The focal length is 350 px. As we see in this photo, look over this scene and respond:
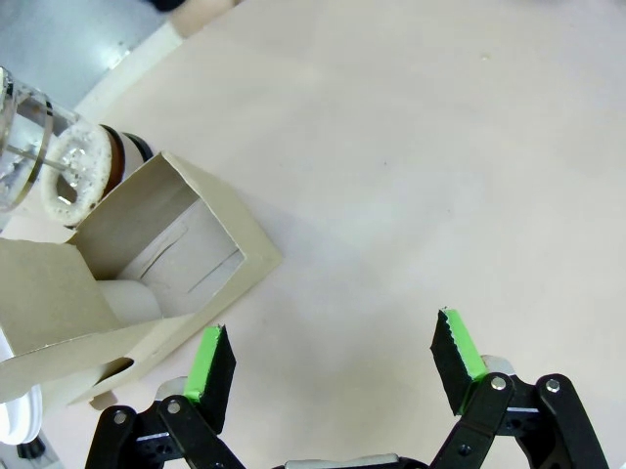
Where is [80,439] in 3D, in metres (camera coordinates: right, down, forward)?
(-0.252, 0.217, 0.282)

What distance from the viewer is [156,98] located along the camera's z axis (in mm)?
301

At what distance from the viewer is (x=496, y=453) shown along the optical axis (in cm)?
22.4

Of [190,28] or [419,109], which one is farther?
[190,28]

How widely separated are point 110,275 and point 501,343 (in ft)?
1.077

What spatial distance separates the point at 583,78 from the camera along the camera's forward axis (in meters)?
0.239

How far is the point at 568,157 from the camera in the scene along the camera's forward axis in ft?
0.779

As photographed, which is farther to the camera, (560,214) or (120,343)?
(560,214)

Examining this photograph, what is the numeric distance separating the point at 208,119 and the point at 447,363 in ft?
0.878

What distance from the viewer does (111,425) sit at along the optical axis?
8.0cm

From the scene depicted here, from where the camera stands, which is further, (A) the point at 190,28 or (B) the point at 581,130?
(A) the point at 190,28

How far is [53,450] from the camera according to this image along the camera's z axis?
312 mm

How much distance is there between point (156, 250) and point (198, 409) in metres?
0.219

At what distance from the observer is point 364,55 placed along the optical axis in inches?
10.74

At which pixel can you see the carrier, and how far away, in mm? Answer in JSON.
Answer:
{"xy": [161, 249], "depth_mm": 283}

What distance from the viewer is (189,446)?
0.244ft

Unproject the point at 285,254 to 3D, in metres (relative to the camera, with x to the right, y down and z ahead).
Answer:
(-0.021, 0.011, 0.267)

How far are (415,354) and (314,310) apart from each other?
8.2cm
